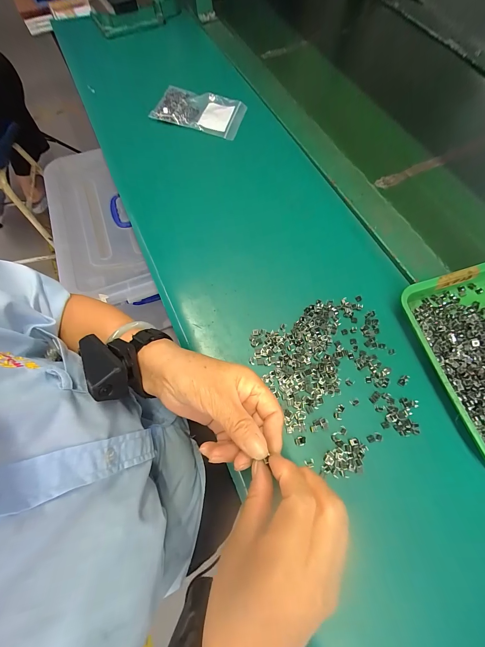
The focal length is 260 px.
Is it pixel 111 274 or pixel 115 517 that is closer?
pixel 115 517

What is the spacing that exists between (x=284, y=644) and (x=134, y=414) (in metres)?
0.203

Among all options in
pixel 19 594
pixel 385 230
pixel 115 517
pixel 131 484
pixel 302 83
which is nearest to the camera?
pixel 19 594

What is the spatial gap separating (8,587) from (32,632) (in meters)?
0.028

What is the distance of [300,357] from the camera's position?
0.973ft

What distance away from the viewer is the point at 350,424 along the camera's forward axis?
0.272 meters

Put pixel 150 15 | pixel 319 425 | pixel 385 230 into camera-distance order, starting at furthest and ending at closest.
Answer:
pixel 150 15 > pixel 385 230 > pixel 319 425

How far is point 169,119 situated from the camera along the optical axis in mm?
450

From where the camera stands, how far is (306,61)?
703 mm

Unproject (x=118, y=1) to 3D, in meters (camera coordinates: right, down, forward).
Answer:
(-0.256, -0.666, 0.535)

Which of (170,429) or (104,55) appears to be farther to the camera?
(104,55)

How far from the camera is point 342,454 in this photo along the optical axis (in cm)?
25.8

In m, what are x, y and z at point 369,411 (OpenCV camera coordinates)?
(0.137, 0.095, 0.278)

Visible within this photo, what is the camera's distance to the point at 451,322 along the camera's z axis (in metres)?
0.302

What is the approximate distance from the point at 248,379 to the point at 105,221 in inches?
33.61

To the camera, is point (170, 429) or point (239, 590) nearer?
point (239, 590)

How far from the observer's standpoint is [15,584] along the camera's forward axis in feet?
0.462

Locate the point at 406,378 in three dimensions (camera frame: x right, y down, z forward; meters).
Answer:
(0.183, 0.061, 0.288)

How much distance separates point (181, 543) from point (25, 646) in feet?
0.831

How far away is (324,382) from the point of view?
0.286 metres

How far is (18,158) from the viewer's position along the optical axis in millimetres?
1037

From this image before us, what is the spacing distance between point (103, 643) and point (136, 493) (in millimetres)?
84

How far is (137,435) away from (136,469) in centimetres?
3.0
